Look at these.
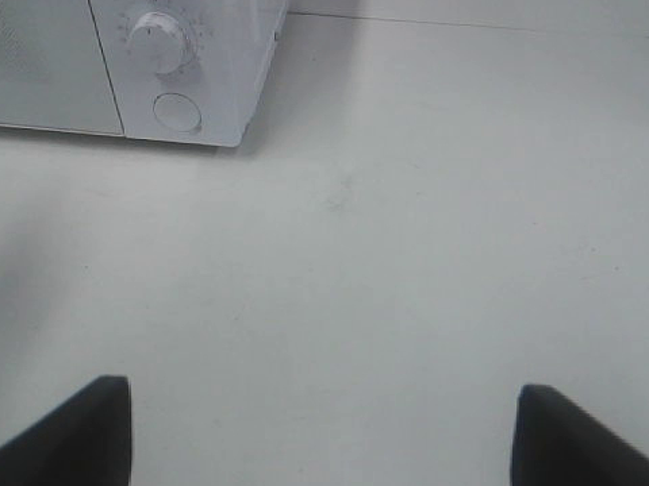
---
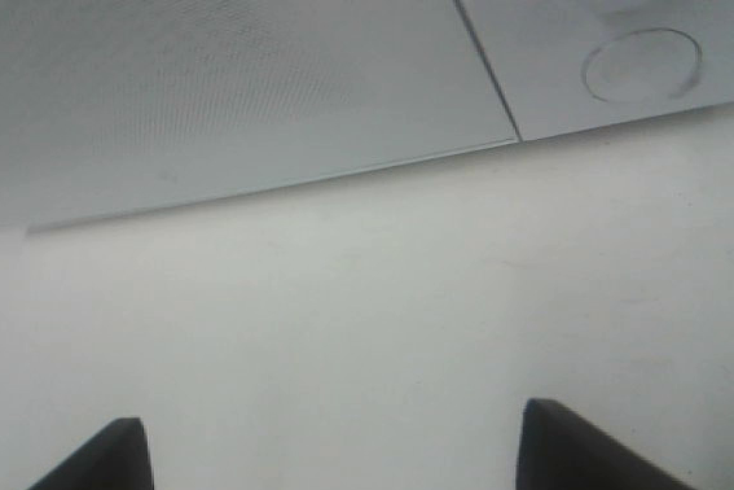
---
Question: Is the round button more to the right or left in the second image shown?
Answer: right

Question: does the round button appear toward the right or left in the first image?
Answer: left

